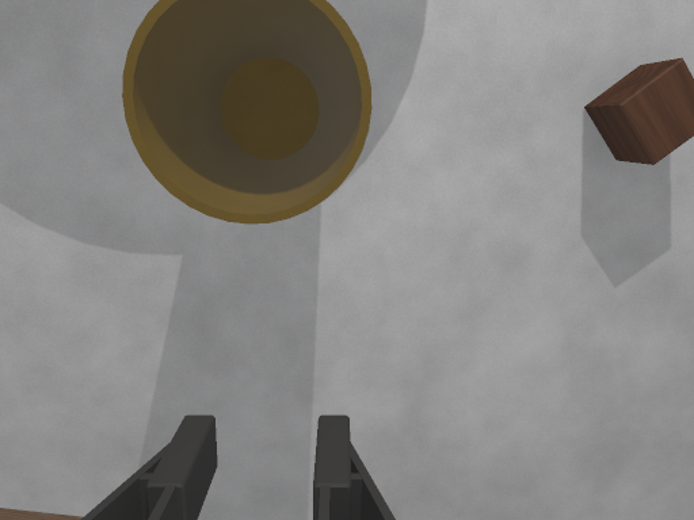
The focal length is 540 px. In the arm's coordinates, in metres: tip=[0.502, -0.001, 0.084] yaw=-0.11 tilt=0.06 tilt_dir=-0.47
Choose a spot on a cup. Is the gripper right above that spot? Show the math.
Cup: pixel (247, 104)
Where the gripper would land: (288, 278)
Error right in the picture ~ -0.016 m
Error up in the picture ~ 0.083 m
Picture right, in the arm's axes = (cos(yaw), sin(yaw)) = (cos(-0.11), sin(-0.11)) = (0.994, -0.110)
Picture up, in the arm's axes = (-sin(yaw), cos(yaw)) = (0.110, 0.994)
Move = error right * picture right + error up * picture up = -0.016 * (0.994, -0.110) + 0.083 * (0.110, 0.994) = (-0.007, 0.084) m
Target = tip + move = (0.502, -0.001) + (-0.007, 0.084) = (0.495, 0.083) m
Distance to move = sqrt((-0.007)**2 + 0.084**2) = 0.084 m
Lined up (within 0.02 m)? 0.084 >= 0.02, so no
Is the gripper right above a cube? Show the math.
Cube: pixel (647, 111)
Where the gripper would land: (288, 278)
Error right in the picture ~ 0.154 m
Error up in the picture ~ 0.082 m
Picture right, in the arm's axes = (cos(yaw), sin(yaw)) = (cos(-0.11), sin(-0.11)) = (0.994, -0.110)
Picture up, in the arm's axes = (-sin(yaw), cos(yaw)) = (0.110, 0.994)
Move = error right * picture right + error up * picture up = 0.154 * (0.994, -0.110) + 0.082 * (0.110, 0.994) = (0.162, 0.065) m
Target = tip + move = (0.502, -0.001) + (0.162, 0.065) = (0.664, 0.064) m
Distance to move = sqrt(0.162**2 + 0.065**2) = 0.175 m
Lined up (within 0.02 m)? 0.175 >= 0.02, so no
